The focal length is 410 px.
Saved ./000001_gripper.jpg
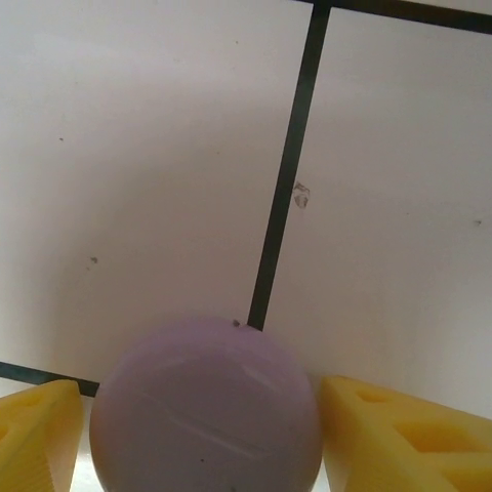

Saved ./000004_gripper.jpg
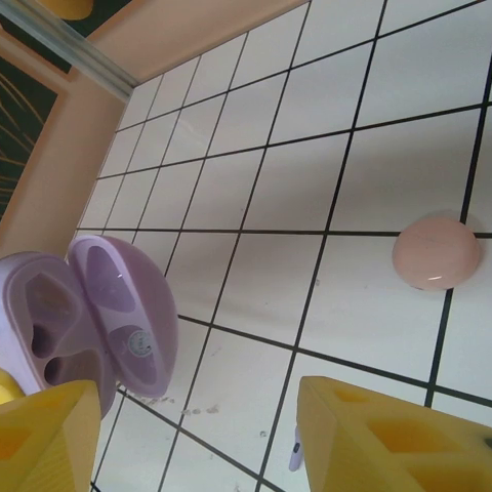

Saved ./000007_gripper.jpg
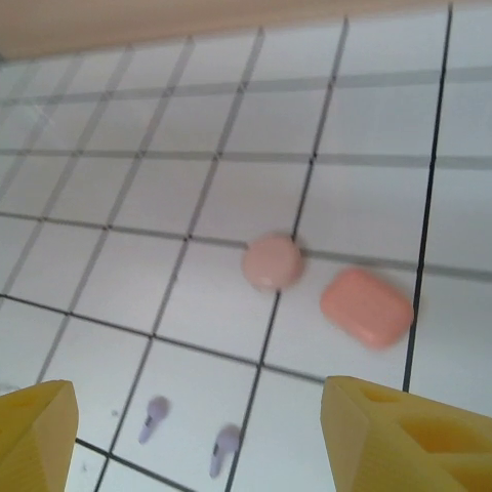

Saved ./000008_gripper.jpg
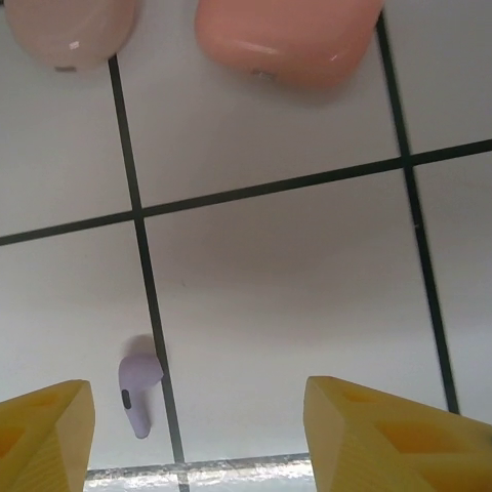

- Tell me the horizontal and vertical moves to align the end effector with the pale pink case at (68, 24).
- left: 46 mm / up: 80 mm
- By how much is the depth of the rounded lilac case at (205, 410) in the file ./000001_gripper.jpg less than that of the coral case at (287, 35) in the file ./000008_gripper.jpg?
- 49 mm
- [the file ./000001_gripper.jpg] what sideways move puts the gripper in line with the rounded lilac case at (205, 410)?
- right: 1 mm
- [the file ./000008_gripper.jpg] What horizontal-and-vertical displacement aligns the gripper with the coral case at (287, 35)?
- right: 29 mm / up: 76 mm
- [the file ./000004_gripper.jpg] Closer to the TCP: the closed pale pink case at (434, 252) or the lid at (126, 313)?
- the lid
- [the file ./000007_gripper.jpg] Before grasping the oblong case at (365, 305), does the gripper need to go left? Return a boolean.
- false
